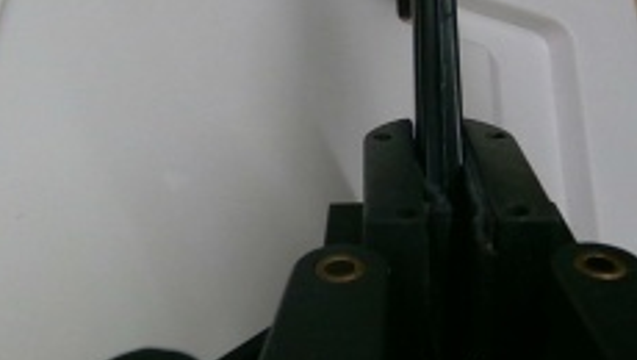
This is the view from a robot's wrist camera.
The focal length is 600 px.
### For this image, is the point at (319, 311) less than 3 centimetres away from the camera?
No

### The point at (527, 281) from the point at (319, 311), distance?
Around 28 millimetres.

